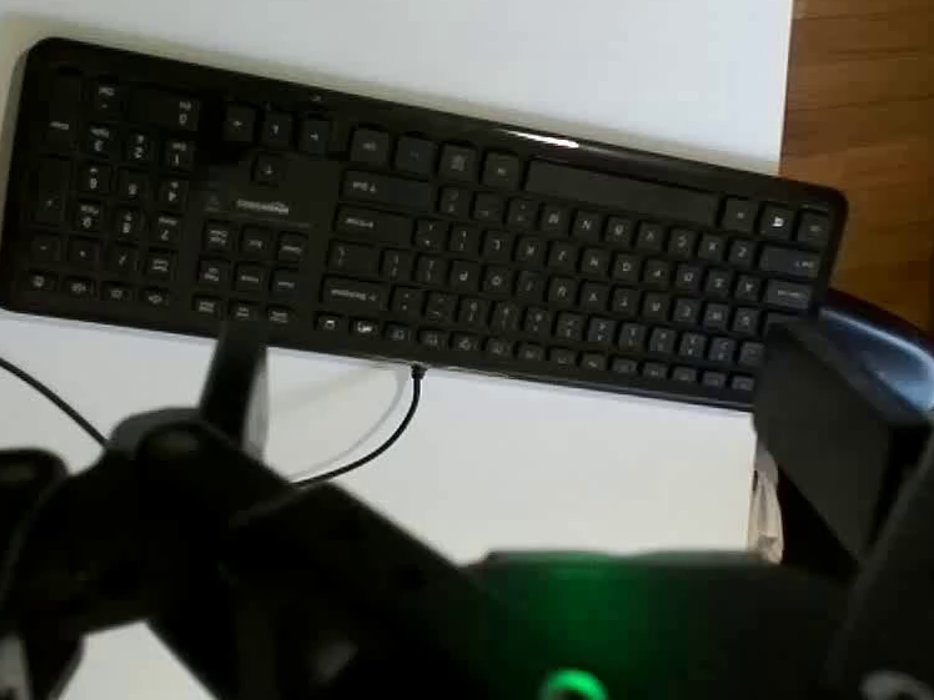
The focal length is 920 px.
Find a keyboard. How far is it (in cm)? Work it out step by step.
Pixel: (425, 236)
Opposite edges: (10, 171), (824, 291)
Size in pixels = sqrt((824 - 10)^2 + (291 - 171)^2) = 823 px
Physical size: about 44.9 cm
Distance from the camera = focal length * physical size / size in pixels = 920 * 44.9 / 823 = 50.2 cm
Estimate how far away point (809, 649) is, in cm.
8.3
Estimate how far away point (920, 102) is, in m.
1.31
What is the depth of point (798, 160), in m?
1.31
